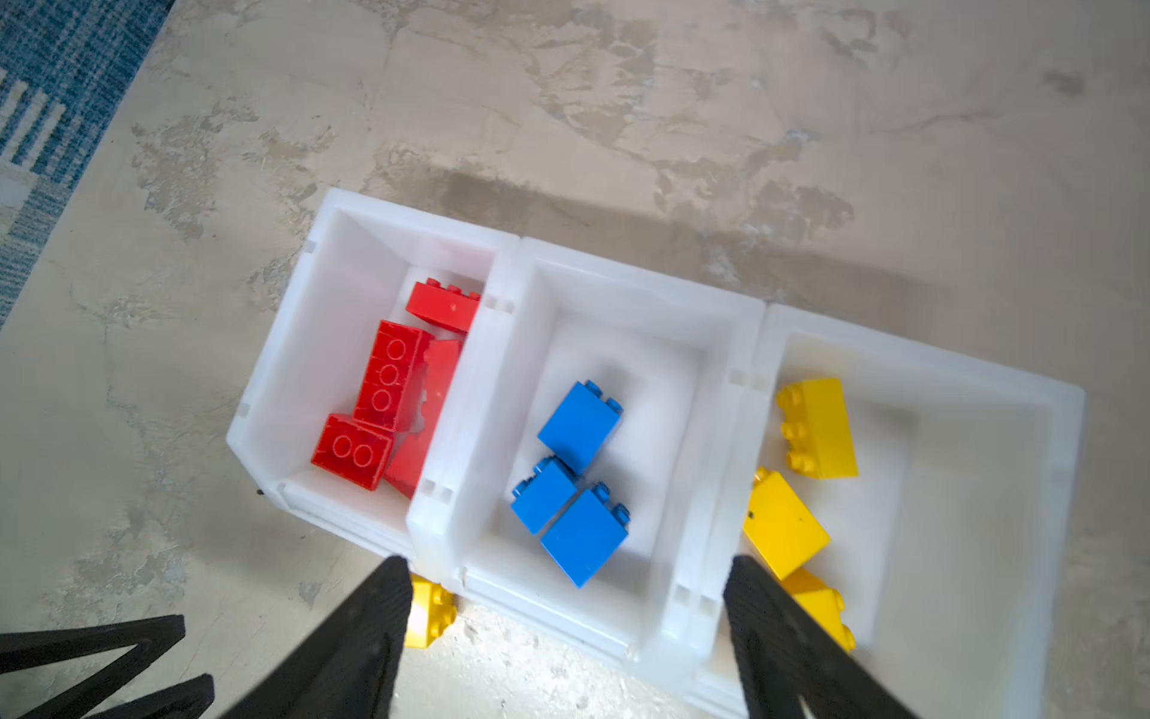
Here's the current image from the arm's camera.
Question: I need the length of the blue brick at (545, 492).
Answer: around 0.034 m

Question: teleop here, will the blue brick at (545, 492) fit between the pads at 0.05 m open?
Answer: yes

Question: the red lego at (353, 450) vs the blue brick at (545, 492), which is further away
Answer: the red lego

Question: If you stretched a string from the blue brick at (545, 492) straight to the bigger yellow square brick at (788, 537), how long would it be?
Answer: around 0.124 m

